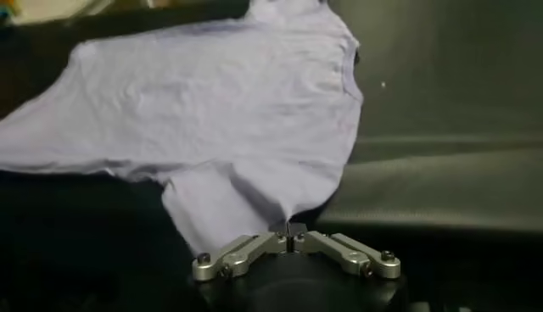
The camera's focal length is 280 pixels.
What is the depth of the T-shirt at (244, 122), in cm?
37.8
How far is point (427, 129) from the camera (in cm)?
32.5
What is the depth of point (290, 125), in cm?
35.8
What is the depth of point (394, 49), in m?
0.439
